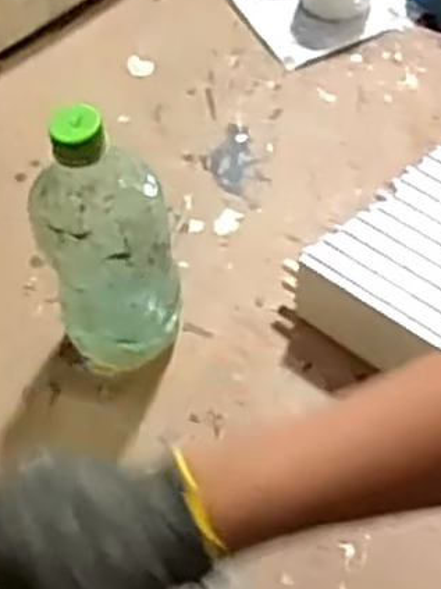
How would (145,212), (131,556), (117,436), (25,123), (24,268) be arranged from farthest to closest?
(25,123) > (24,268) > (117,436) > (145,212) > (131,556)

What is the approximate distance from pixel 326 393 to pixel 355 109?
11.04 inches

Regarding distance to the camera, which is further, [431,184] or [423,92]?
[423,92]

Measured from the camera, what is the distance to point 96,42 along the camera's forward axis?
86.3cm

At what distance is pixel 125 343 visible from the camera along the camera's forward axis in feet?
2.10

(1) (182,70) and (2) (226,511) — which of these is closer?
(2) (226,511)

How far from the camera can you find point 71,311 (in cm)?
63.7

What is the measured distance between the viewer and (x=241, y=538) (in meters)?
0.42

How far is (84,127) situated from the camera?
0.52m

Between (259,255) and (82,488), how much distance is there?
0.34 metres

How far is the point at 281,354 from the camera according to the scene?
0.67 m

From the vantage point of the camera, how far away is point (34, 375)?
672 millimetres

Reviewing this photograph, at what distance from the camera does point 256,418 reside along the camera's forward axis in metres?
0.63

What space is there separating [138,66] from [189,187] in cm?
15.9

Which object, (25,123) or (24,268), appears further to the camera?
(25,123)

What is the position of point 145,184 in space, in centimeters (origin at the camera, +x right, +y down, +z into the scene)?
(-4.5, -6.5, 56.9)

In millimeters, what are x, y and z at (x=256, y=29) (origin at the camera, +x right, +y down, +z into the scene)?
(32, -241, 887)

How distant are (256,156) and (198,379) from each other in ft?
0.72

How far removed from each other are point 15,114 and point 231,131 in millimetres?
185

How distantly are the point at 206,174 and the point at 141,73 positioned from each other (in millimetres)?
142

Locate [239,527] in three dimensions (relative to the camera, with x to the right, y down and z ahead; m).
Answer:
(0.009, 0.106, 0.427)

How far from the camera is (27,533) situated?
1.287ft

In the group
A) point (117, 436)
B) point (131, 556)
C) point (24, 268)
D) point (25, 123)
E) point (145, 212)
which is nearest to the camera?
point (131, 556)
